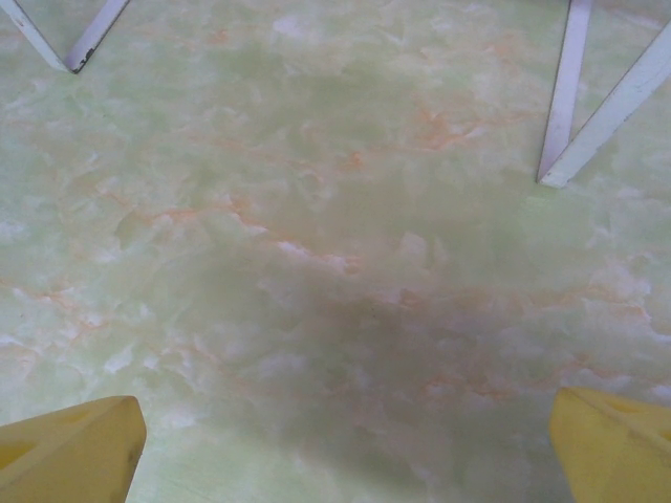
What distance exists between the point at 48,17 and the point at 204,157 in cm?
15.7

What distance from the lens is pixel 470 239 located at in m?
0.199

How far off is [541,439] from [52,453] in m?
0.171

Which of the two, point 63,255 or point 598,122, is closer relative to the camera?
point 598,122

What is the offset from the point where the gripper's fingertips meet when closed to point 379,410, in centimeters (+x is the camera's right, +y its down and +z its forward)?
(1.5, 3.1, 8.0)

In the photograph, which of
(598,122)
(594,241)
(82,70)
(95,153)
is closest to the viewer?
(598,122)

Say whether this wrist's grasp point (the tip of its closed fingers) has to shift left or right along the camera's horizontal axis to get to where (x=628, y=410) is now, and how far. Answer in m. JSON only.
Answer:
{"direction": "right", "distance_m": 0.054}

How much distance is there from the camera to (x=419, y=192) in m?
0.209

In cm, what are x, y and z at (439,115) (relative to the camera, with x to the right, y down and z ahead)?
(5.6, -7.6, 22.6)

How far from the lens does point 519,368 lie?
0.582ft

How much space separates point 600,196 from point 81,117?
0.286m

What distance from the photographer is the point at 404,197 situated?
0.684ft

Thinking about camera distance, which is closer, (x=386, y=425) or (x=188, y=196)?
(x=386, y=425)

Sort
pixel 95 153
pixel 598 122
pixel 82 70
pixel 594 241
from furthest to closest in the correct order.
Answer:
pixel 82 70, pixel 95 153, pixel 594 241, pixel 598 122

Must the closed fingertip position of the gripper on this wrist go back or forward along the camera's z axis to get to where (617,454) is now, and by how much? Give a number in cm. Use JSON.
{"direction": "back", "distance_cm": 2.1}

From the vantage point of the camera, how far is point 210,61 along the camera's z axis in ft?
0.801

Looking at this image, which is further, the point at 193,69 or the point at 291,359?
the point at 193,69

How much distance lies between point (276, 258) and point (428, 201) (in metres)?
0.081

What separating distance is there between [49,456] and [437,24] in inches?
10.87

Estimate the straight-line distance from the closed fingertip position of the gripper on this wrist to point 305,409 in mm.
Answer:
88

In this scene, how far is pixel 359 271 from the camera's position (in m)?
0.195

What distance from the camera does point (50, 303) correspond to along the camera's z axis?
0.193 m

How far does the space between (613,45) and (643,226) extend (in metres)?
0.119

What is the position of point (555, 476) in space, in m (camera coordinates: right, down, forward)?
(0.087, 0.090, 0.162)

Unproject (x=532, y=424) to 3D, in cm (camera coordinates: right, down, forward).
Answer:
(8.1, 7.2, 16.9)

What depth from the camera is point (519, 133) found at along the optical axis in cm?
22.1

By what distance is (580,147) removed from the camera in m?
0.174
